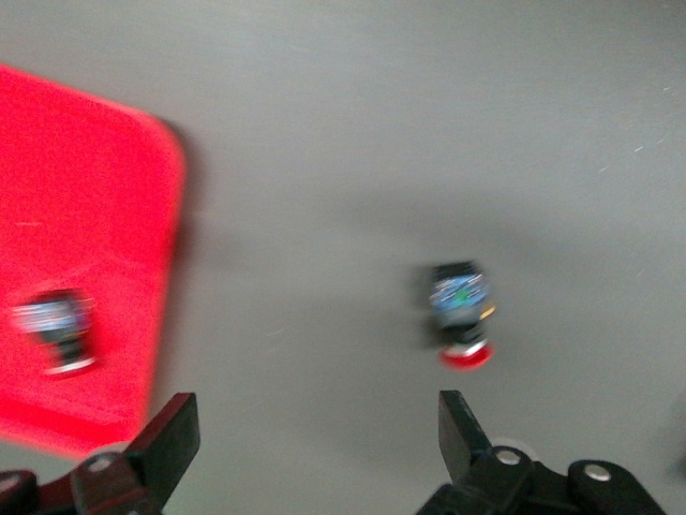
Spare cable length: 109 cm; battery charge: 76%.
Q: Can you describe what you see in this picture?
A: I see two small, blurry dark objects with bluish middles, one on a red tray-like surface and the other on a plain grey surface, with black gripper fingers at the bottom edge.
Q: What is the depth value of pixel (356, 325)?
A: About 36.0cm
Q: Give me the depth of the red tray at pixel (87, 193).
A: About 33.1cm
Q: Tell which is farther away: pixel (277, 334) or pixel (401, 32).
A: Pixel (277, 334)
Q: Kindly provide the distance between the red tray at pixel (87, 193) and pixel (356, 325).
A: About 24.5cm
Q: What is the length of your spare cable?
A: The spare cable is 109 cm long.
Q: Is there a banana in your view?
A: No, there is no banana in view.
